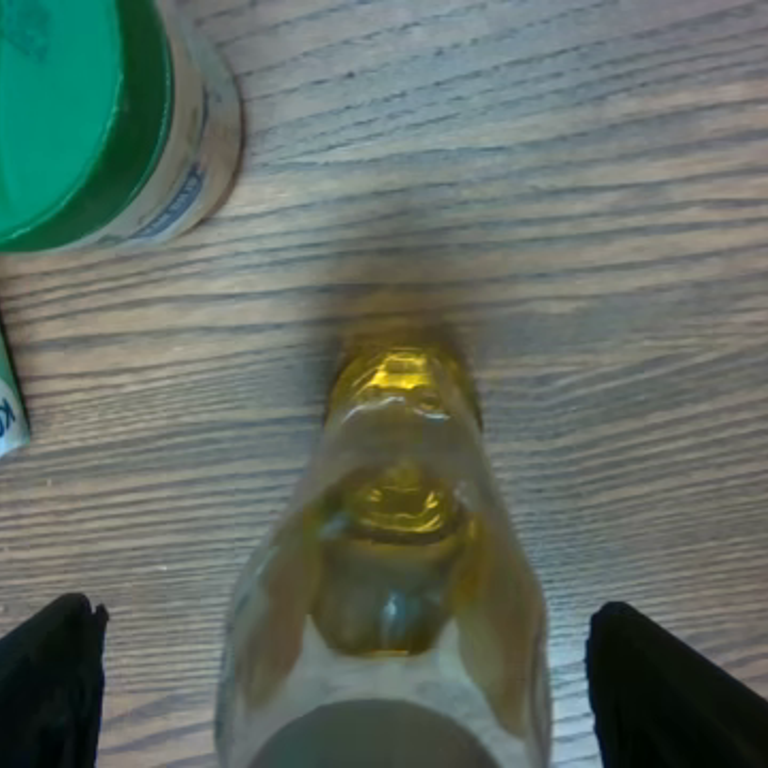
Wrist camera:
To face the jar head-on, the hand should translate 0.061 m left and 0.062 m up.
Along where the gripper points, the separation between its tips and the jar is 0.051 m.
